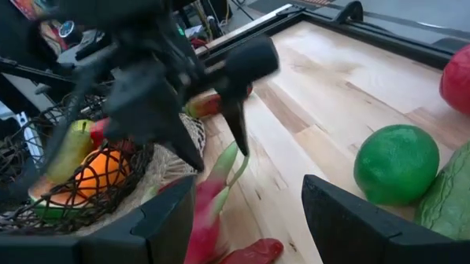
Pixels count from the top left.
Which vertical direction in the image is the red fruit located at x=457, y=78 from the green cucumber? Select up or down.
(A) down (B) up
B
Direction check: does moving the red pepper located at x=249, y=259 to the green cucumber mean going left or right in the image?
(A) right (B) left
A
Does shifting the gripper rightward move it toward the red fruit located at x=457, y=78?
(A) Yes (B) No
A
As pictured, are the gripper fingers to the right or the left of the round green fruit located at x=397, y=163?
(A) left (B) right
A
